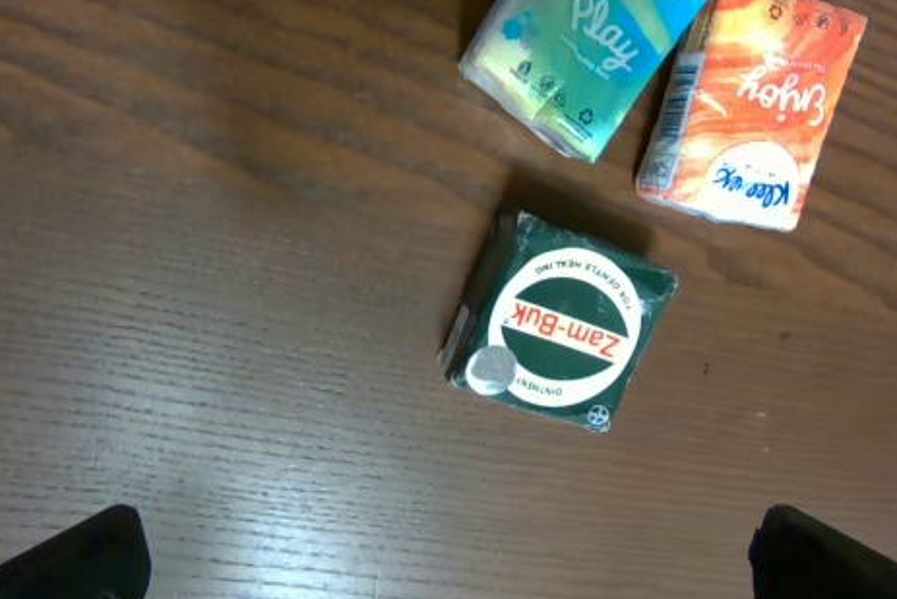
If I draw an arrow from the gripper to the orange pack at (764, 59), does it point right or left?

Right.

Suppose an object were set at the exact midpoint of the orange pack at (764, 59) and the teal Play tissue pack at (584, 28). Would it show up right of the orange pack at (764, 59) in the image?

No.

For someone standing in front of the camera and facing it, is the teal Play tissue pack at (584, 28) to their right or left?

Left.

